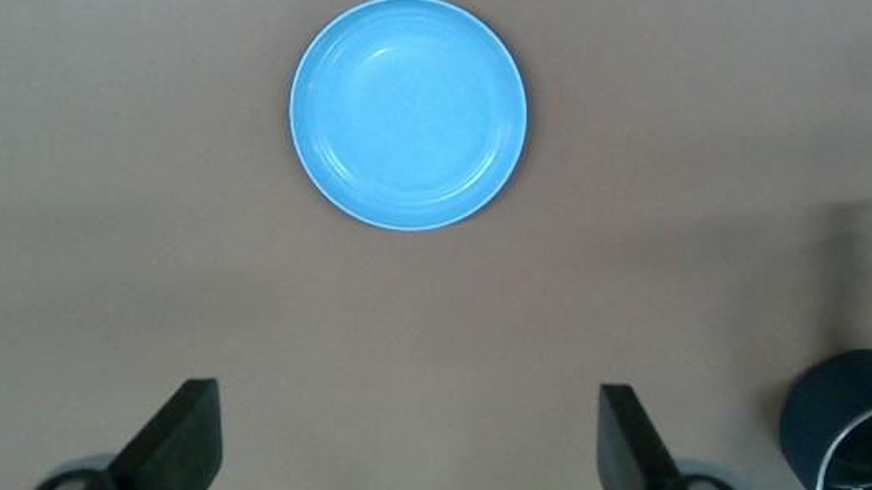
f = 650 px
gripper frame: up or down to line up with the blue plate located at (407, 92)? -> Up
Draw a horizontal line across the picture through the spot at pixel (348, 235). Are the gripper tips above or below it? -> Below
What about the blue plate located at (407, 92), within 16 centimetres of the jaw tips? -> No
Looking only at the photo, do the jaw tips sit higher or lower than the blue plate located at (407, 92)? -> Lower
